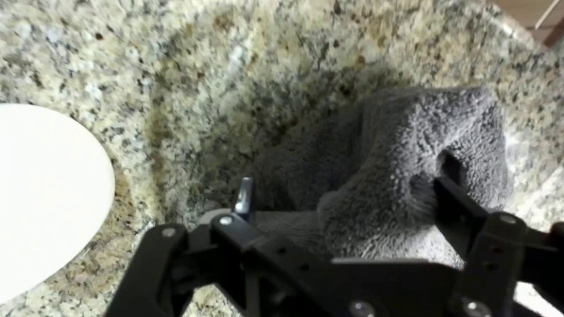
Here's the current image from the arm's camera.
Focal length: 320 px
From the look of it, the crumpled grey towel near 387,176 is 0.15 metres from the camera.
From the look of it, point 79,86 is 0.25 metres from the camera.
From the look of it, point 239,103 is 0.26 metres from the camera.
From the look of it, point 486,157 is 0.17 metres from the camera.
